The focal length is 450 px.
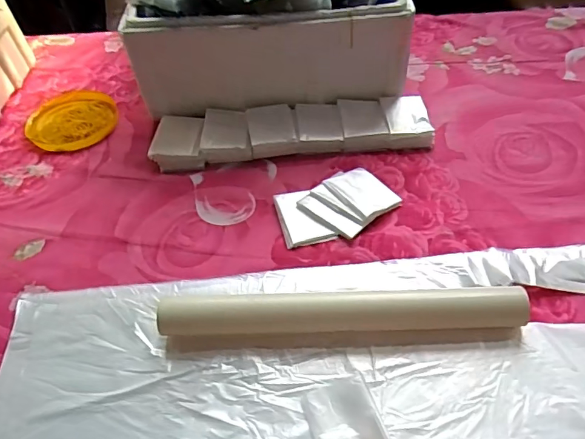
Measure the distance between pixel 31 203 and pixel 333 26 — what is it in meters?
0.47

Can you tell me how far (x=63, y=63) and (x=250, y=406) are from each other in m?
0.71

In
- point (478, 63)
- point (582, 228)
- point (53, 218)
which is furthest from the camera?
point (478, 63)

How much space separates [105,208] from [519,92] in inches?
24.76

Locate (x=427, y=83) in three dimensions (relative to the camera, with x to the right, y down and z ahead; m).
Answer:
(0.219, -0.221, 0.721)

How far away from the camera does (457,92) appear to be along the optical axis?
2.313 feet

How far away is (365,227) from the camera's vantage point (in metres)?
0.54

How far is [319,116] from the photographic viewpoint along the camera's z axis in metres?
0.65

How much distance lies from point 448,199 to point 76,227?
1.544ft

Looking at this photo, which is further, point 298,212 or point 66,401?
point 298,212

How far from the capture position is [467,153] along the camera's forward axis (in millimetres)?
613

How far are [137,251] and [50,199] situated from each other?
0.17 m

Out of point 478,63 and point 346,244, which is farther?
point 478,63

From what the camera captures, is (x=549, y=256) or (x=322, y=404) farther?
(x=549, y=256)

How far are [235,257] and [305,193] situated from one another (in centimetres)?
12.3

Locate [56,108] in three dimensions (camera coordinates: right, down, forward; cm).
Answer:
(-37.5, -17.6, 72.6)

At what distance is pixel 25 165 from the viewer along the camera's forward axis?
657 millimetres

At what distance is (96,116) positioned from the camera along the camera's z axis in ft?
2.35

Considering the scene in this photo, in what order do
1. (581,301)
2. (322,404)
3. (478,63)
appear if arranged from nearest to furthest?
(322,404) → (581,301) → (478,63)

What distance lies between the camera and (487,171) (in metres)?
0.59

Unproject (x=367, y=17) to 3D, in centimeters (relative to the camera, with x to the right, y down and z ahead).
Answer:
(9.8, -26.3, 58.1)

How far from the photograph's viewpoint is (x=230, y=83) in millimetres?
643

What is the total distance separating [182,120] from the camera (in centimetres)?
64.6
